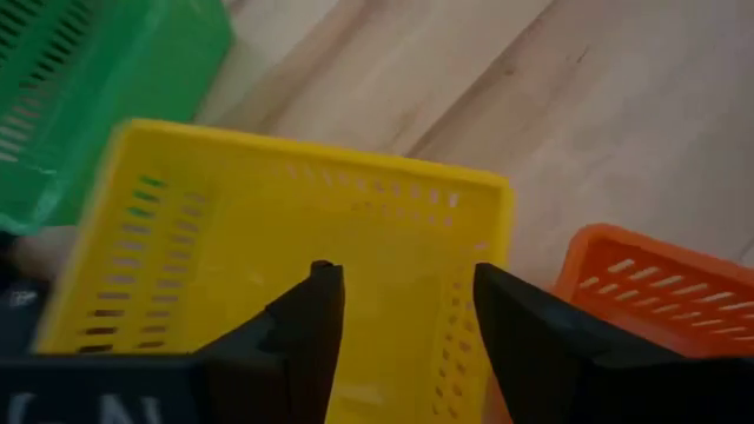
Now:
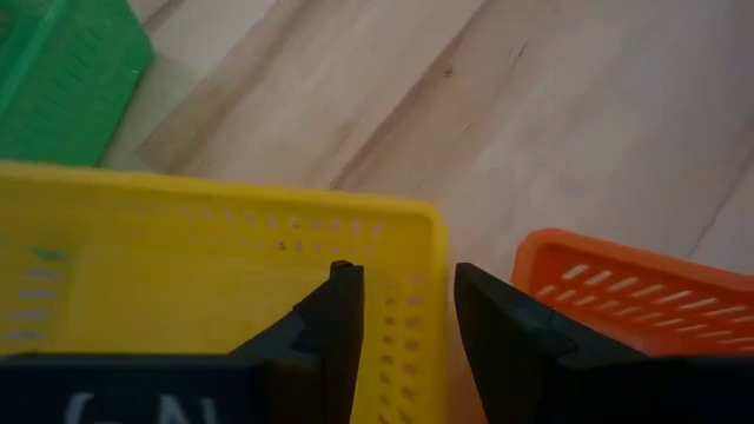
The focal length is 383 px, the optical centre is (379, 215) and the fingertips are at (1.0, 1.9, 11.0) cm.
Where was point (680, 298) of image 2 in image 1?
[722, 299]
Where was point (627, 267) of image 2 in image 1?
[673, 265]
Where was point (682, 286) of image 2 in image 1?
[725, 288]
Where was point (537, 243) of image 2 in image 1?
[589, 235]
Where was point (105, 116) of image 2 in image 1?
[195, 87]
